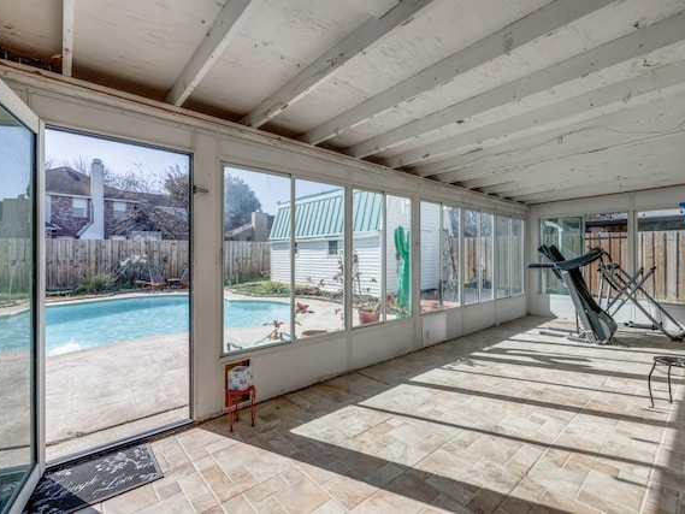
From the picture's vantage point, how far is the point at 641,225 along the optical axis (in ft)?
21.5

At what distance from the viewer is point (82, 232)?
7443mm

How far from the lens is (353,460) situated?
2250mm

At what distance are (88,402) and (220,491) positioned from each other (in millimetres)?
2091

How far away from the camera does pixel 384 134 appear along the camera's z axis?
3.55m

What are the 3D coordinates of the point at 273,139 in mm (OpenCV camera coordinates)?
(-681, -1158, 3183)

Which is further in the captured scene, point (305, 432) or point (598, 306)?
point (598, 306)

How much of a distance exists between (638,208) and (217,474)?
323 inches

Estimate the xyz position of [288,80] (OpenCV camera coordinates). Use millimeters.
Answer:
(-407, -1311, 2408)

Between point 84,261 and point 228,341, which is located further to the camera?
point 84,261

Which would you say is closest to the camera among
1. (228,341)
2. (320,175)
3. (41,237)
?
(41,237)

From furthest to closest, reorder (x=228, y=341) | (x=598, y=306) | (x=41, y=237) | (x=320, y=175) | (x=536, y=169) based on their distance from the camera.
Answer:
(x=598, y=306) > (x=536, y=169) > (x=320, y=175) > (x=228, y=341) > (x=41, y=237)

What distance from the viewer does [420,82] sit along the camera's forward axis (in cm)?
237

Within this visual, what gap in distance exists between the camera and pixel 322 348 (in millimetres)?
3688

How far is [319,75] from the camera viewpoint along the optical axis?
2.17 meters

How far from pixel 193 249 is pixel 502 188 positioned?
5.43m

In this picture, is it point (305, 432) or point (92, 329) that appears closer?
point (305, 432)

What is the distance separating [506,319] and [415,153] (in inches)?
182

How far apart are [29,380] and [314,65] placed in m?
2.69

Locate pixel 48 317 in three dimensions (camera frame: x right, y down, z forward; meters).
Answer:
(-6.48, 1.32, 6.92)

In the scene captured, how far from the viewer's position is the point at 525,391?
342cm

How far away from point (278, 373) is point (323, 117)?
100 inches

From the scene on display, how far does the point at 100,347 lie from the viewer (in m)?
4.93
